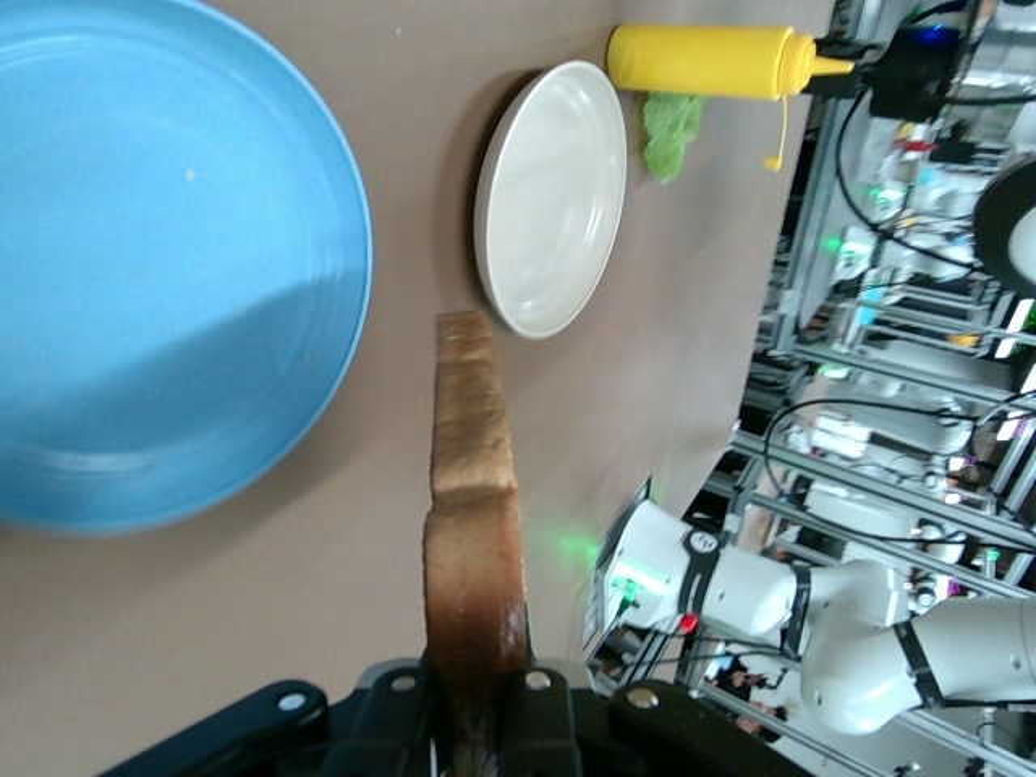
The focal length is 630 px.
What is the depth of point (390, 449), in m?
0.425
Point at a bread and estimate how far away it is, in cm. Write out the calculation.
Location: (473, 526)
Opposite edges: (425, 547), (521, 542)
Size in the image = √((521 − 425)² + (547 − 542)²) = 96 px
Actual size ≈ 1.8 cm
Depth = focal length × actual size ÷ size in the image = 630 × 1.8 ÷ 96 = 11.8 cm
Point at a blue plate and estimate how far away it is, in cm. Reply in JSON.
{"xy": [185, 219], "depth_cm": 25.6}
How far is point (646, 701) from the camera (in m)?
0.108
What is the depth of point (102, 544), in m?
0.273
